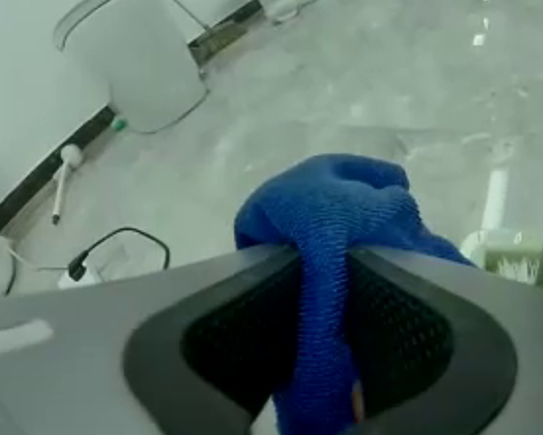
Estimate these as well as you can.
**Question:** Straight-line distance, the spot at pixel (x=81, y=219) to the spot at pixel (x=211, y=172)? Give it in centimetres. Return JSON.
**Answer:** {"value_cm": 48.5}

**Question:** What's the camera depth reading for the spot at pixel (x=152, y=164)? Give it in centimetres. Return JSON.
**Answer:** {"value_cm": 81.7}

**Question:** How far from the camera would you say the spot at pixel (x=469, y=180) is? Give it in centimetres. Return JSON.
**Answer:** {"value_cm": 29.9}

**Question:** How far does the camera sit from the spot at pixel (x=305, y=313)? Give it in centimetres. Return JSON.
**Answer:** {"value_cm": 11.2}

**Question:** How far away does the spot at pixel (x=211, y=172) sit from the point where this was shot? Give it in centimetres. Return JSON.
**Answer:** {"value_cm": 62.3}

